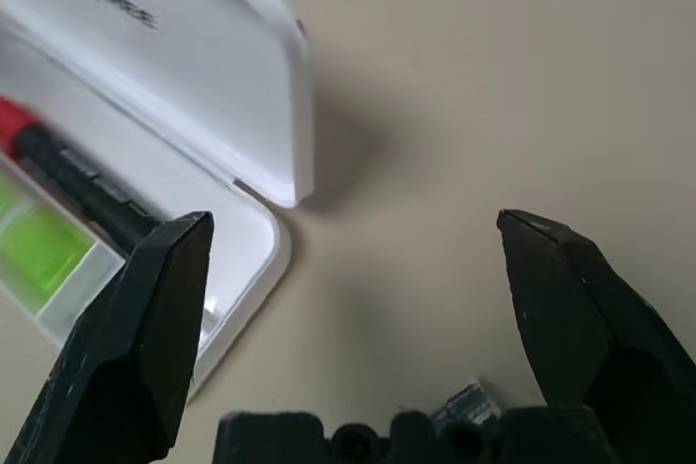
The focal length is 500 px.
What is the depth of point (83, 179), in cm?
20.0
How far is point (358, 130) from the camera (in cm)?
20.1
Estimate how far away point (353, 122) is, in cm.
20.2
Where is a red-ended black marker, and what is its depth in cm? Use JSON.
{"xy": [28, 141], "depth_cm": 21.0}
